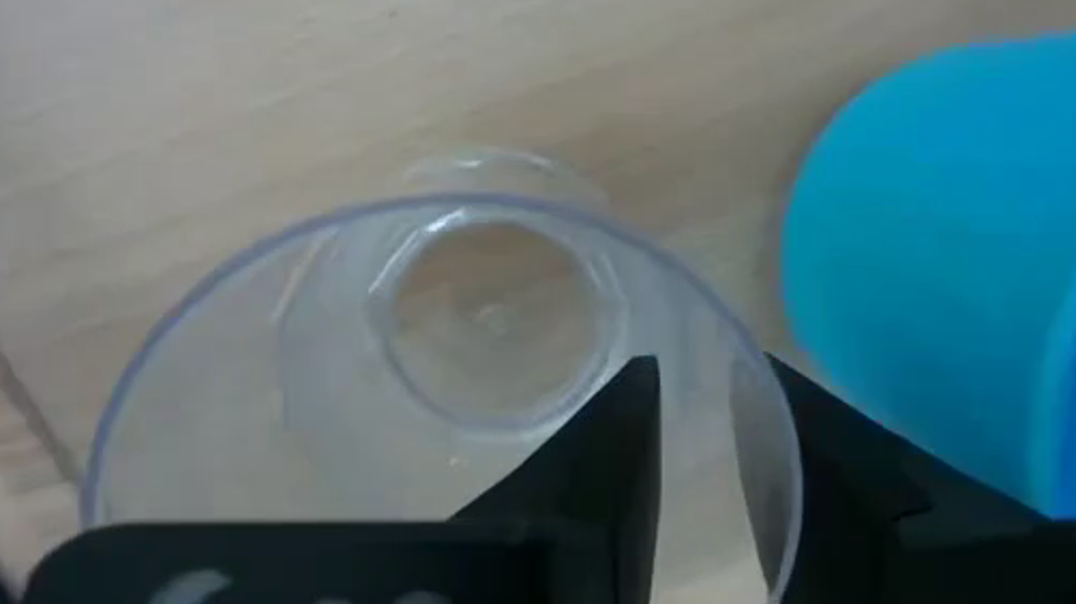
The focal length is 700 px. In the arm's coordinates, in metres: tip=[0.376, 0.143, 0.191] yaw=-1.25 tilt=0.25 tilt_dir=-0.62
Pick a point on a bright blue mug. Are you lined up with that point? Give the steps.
Bright blue mug: pixel (1047, 228)
Spot straight below the gripper: (635, 305)
Error right in the picture ≈ 0.027 m
Error up in the picture ≈ 0.029 m
Picture right, in the arm's axes = (cos(yaw), sin(yaw)) = (cos(-1.25), sin(-1.25)) = (0.315, -0.949)
Picture up, in the arm's axes = (-sin(yaw), cos(yaw)) = (0.949, 0.315)
Move = error right * picture right + error up * picture up = 0.027 * (0.315, -0.949) + 0.029 * (0.949, 0.315) = (0.036, -0.016) m
New position = tip + move = (0.376, 0.143) + (0.036, -0.016) = (0.412, 0.127) m
Distance to move = sqrt(0.036^2 + (-0.016)^2) = 0.039 m
Lined up (within 0.02 m)? 0.039 >= 0.02, so no
